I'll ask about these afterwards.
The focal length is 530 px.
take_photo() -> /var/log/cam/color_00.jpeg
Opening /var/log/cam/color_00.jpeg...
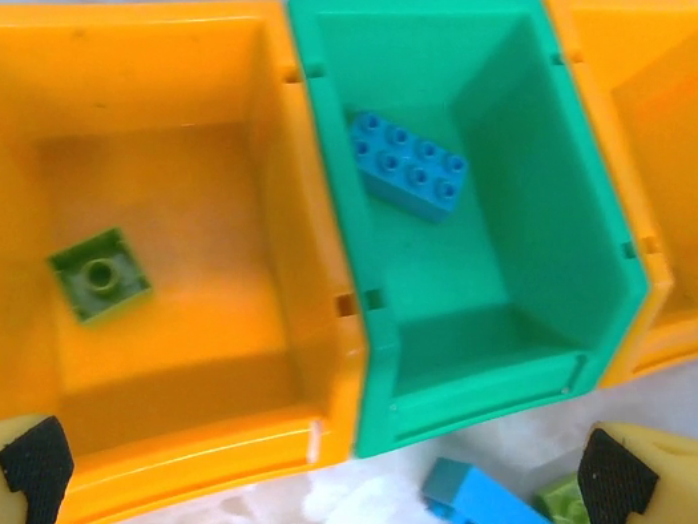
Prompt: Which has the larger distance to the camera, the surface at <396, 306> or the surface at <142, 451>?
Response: The surface at <396, 306>

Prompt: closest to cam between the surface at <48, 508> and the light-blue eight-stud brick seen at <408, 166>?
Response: The surface at <48, 508>

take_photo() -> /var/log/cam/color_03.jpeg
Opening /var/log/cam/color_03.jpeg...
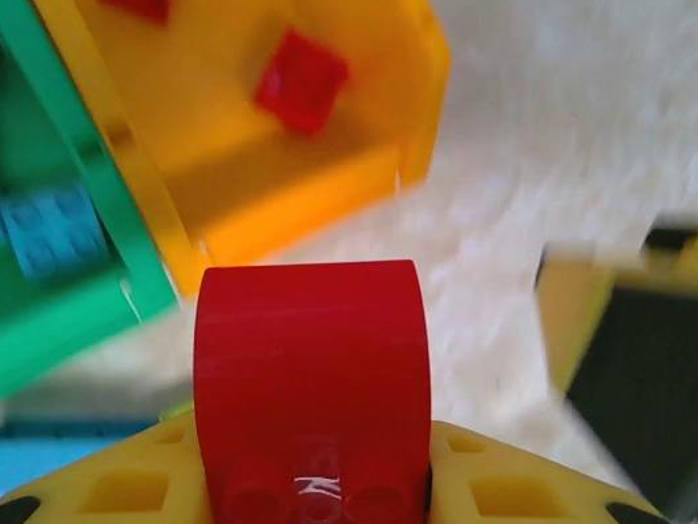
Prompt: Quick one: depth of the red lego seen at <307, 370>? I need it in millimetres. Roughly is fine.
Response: Approximately 69 mm

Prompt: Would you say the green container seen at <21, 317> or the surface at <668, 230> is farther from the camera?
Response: The surface at <668, 230>

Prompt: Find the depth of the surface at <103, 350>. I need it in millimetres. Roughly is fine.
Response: Approximately 220 mm

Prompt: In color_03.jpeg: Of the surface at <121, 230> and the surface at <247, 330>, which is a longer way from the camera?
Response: The surface at <121, 230>

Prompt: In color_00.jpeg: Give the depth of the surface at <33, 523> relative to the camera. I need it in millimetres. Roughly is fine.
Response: Approximately 83 mm

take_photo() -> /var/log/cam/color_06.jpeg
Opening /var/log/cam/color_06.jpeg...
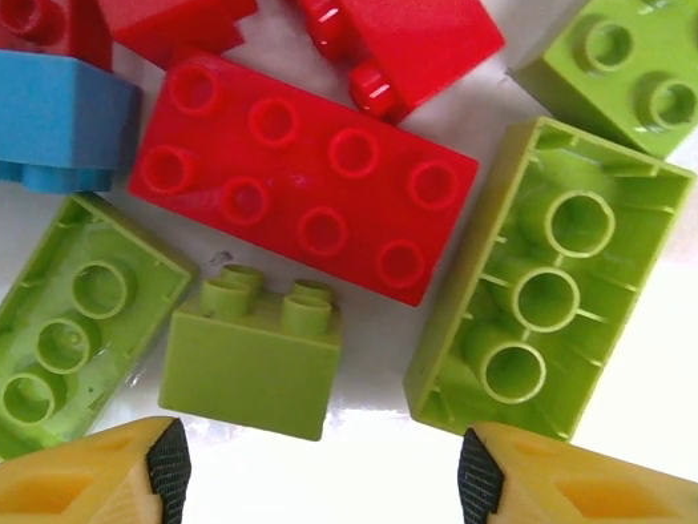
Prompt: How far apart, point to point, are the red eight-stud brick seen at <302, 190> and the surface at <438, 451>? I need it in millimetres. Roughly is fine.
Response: Approximately 75 mm

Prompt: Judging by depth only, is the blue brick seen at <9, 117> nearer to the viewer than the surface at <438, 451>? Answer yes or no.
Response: Yes

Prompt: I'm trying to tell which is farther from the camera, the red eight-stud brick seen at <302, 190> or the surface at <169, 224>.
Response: The surface at <169, 224>

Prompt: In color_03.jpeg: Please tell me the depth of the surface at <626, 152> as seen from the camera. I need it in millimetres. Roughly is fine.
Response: Approximately 322 mm

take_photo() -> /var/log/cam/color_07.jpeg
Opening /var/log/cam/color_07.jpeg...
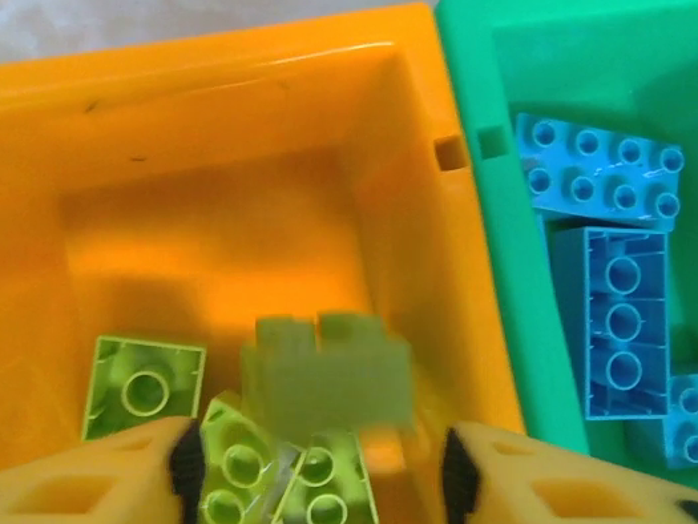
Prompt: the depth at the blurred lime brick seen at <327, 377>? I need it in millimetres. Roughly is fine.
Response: Approximately 122 mm

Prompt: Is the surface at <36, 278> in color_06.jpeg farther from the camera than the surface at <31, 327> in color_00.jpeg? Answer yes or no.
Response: No

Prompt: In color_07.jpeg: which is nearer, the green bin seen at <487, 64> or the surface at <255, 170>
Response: The green bin seen at <487, 64>

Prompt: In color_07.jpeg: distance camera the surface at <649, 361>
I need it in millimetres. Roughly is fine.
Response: Approximately 184 mm

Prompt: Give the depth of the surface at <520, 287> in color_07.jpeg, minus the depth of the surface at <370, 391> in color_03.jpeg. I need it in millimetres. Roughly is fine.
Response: 46 mm

